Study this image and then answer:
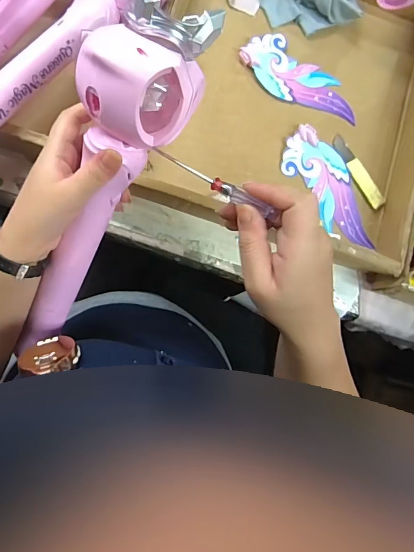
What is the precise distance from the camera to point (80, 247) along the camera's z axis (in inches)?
13.27

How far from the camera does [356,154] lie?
516 mm

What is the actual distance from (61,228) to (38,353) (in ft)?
0.325

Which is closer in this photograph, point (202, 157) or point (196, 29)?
point (196, 29)

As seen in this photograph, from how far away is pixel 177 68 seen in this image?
24.0 centimetres

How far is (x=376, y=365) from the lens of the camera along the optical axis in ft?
3.005

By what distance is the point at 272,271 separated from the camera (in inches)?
10.59

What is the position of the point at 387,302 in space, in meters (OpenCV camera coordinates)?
(0.223, 0.029, 0.519)

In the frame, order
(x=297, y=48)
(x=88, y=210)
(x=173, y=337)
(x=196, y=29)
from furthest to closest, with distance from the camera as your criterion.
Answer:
(x=297, y=48) → (x=173, y=337) → (x=88, y=210) → (x=196, y=29)

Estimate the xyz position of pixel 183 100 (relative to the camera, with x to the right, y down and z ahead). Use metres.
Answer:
(-0.017, -0.123, 0.256)

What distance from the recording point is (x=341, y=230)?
1.647ft

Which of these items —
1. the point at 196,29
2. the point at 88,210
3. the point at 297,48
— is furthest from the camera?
the point at 297,48

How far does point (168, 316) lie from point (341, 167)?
291mm

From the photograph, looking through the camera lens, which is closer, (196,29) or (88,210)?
(196,29)

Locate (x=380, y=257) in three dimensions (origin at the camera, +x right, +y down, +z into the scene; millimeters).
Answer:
(191, -23, 455)

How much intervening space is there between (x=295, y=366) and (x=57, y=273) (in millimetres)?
223

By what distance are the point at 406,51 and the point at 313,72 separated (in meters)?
0.140

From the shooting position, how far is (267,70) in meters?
0.478

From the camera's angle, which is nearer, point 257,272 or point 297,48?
point 257,272

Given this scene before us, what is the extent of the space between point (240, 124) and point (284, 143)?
0.062 meters

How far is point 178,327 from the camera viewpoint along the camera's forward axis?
1.560 feet

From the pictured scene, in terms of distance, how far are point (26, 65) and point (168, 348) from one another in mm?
314

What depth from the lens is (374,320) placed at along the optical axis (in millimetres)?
522
